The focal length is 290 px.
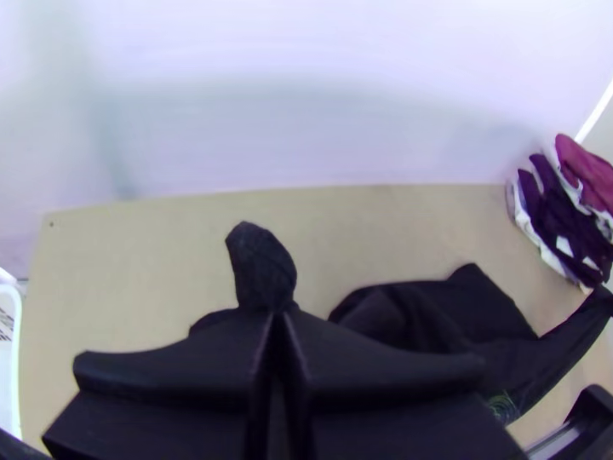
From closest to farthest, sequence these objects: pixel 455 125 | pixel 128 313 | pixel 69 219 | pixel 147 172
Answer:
pixel 128 313, pixel 69 219, pixel 147 172, pixel 455 125

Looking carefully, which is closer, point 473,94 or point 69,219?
point 69,219

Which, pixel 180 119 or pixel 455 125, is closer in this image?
pixel 180 119

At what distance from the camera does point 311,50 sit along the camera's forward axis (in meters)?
0.363

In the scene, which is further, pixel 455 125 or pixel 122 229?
pixel 455 125

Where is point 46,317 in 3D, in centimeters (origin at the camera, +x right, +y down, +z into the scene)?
(-35.6, 12.1, 27.3)

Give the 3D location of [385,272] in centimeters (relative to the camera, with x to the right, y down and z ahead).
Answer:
(11.5, 6.0, 41.4)

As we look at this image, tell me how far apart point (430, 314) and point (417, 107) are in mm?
366

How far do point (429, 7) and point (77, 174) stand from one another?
0.649 metres

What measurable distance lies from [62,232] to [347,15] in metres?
0.538

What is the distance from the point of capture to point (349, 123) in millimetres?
491

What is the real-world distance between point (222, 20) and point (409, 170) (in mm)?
501

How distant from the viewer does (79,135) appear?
34.6cm

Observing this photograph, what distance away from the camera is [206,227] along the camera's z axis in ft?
1.321

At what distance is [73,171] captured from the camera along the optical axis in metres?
0.391

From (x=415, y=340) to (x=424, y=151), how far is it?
0.417m

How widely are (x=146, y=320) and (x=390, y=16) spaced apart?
1.748ft

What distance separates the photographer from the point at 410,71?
422 millimetres

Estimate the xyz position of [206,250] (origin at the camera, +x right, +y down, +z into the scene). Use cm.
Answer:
(-13.5, 2.8, 38.2)

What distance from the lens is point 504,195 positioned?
588 mm

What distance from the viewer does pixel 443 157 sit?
2.043ft

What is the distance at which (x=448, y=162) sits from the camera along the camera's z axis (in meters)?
0.641

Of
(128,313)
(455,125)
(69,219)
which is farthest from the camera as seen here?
(455,125)
